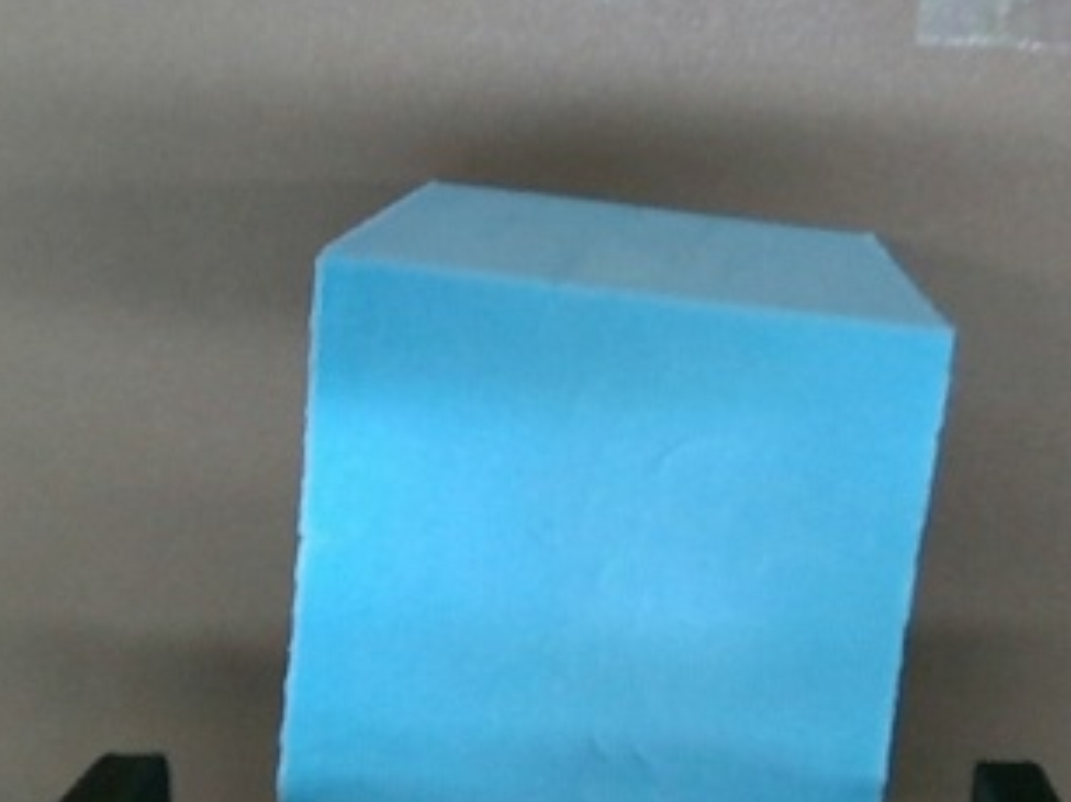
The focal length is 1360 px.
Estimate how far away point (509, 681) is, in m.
0.133
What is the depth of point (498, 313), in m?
0.127
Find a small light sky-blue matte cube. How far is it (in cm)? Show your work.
Pixel: (617, 485)
Edge pixels: (302, 498), (914, 567)
Apparent span = √((914 − 302)² + (567 − 498)²) = 616 px
Real span ≈ 5.9 cm
Distance from the camera = focal length × real span ÷ apparent span = 1360 × 5.9 ÷ 616 = 13.0 cm
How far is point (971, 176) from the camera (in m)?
0.178
